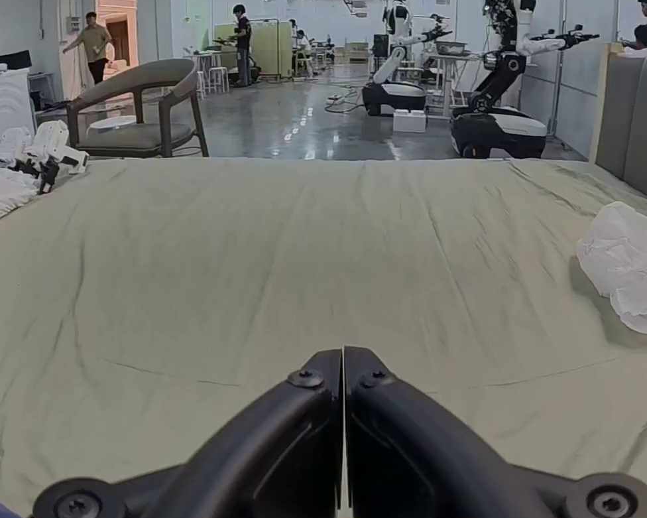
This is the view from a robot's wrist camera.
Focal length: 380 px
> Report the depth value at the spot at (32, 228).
~66.7 cm
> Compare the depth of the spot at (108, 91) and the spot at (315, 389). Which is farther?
the spot at (108, 91)
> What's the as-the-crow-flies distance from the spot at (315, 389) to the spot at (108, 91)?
~200.0 cm
